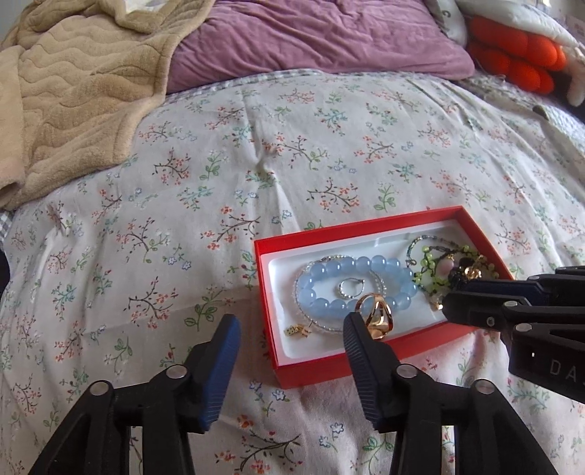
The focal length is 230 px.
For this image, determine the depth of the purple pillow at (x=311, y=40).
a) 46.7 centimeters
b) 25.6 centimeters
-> a) 46.7 centimeters
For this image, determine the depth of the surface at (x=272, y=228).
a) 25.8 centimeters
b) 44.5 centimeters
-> a) 25.8 centimeters
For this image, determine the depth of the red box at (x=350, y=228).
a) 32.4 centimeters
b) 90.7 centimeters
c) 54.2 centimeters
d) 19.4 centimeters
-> d) 19.4 centimeters
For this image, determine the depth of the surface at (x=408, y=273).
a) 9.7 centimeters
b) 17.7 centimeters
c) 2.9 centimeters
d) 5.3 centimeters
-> b) 17.7 centimeters
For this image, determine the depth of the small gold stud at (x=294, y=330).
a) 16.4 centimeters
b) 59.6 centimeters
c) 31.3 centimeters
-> a) 16.4 centimeters
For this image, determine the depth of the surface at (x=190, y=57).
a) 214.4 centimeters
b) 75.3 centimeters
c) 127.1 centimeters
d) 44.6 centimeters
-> d) 44.6 centimeters
